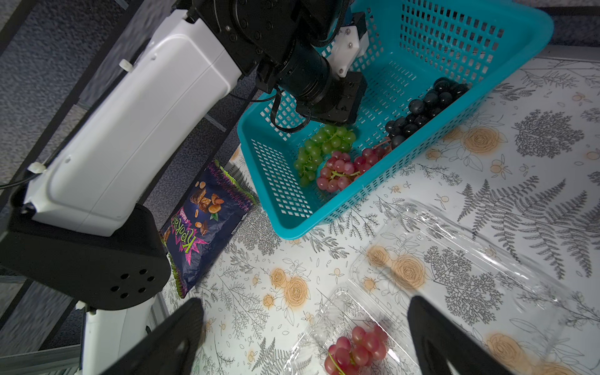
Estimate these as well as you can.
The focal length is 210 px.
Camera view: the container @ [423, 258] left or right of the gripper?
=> right
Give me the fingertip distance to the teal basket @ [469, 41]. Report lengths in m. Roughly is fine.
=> about 0.37m
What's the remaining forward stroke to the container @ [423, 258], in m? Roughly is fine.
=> about 0.15m
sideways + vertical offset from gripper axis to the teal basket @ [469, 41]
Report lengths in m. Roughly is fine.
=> right by 0.22m; up by 0.13m
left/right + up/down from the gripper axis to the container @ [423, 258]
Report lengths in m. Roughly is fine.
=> right by 0.16m; down by 0.11m
